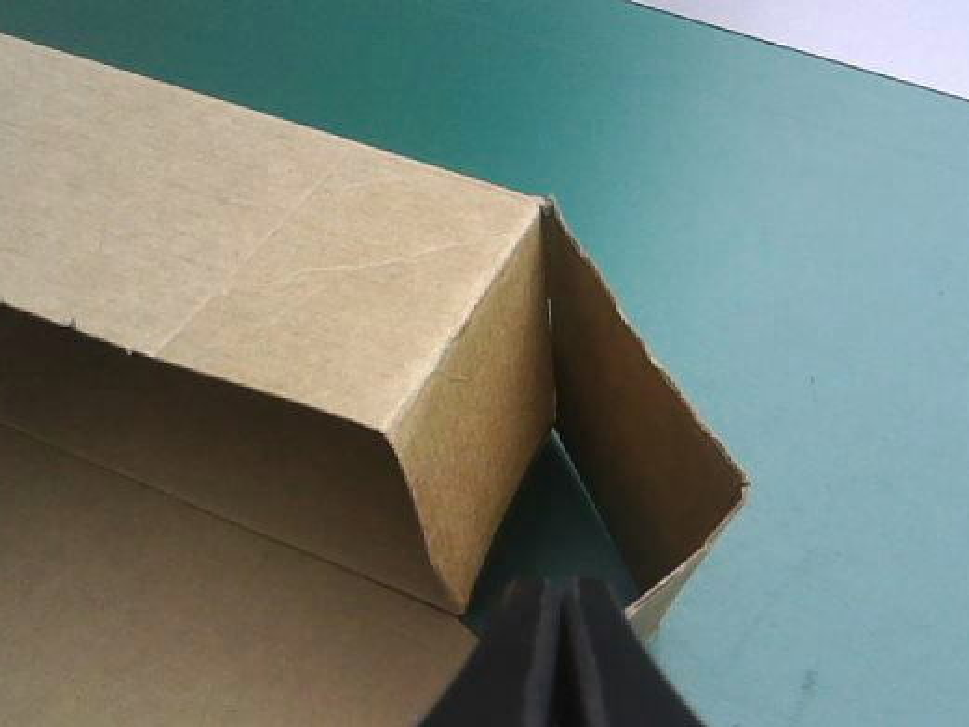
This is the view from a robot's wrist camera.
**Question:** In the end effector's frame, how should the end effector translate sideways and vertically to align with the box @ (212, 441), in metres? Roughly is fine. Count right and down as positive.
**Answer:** [-0.16, 0.10]

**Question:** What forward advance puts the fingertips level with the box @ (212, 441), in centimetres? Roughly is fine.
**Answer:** 29

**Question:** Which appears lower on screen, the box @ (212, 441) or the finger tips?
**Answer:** the finger tips

